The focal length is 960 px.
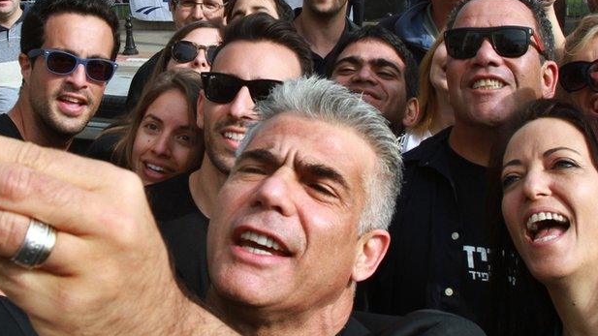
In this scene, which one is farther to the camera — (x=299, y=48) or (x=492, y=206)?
(x=299, y=48)

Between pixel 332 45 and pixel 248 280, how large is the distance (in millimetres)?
3550

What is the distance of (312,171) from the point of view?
2425 millimetres

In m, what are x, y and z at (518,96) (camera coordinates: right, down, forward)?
(0.86, -0.28, 3.72)

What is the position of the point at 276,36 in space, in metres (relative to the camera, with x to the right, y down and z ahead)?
(-0.09, -0.53, 3.83)

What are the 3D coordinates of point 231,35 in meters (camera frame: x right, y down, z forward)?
(-0.28, -0.54, 3.92)

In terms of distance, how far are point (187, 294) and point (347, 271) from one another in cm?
101

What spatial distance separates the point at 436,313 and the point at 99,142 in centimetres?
286

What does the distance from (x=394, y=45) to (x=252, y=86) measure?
43.0 inches

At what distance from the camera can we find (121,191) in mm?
1212

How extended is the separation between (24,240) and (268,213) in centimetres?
121

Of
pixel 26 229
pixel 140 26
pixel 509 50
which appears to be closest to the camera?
pixel 26 229

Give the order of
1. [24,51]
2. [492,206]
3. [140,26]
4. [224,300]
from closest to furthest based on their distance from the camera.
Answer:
[224,300] < [492,206] < [24,51] < [140,26]

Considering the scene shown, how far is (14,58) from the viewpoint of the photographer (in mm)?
6591

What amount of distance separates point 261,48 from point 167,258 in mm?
2507

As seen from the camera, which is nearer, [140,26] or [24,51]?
[24,51]

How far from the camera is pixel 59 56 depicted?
4429mm

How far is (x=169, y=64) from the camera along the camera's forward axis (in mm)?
5063

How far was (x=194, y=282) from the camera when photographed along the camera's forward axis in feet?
9.76

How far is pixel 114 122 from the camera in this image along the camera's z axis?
5.36 meters

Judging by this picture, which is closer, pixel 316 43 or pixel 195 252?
pixel 195 252

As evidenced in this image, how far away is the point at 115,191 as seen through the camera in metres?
1.21

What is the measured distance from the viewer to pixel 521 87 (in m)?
3.73
